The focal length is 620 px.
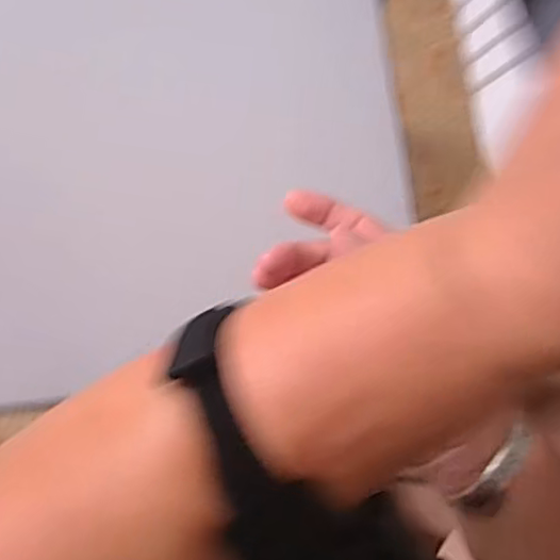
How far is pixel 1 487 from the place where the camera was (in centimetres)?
22.0

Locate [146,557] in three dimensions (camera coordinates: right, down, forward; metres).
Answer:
(-0.043, 0.082, 0.200)

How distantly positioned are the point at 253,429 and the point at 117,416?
49mm

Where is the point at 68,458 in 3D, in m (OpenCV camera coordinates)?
(-0.075, 0.059, 0.217)

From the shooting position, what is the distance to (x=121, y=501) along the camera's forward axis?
20.4 cm

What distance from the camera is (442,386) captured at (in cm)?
19.3

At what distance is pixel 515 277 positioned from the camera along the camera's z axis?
18.7 centimetres

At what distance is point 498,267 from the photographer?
0.623 ft

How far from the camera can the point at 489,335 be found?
0.190 m

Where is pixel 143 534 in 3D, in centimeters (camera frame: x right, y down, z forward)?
(-4.4, 7.6, 20.1)

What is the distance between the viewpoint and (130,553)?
0.201 metres

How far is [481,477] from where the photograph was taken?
0.326 metres

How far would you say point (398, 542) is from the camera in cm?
25.7
